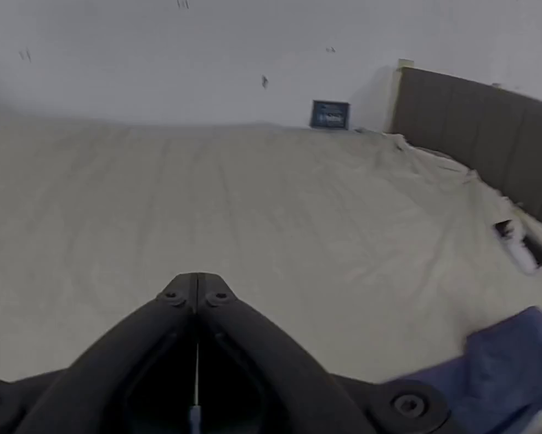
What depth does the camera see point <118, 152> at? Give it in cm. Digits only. 73.7
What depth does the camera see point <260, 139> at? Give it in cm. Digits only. 100.9
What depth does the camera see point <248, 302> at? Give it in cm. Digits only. 41.0
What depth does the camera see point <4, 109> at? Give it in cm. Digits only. 88.8
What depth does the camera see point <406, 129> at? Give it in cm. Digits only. 116.7
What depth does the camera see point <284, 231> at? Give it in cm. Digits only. 56.5
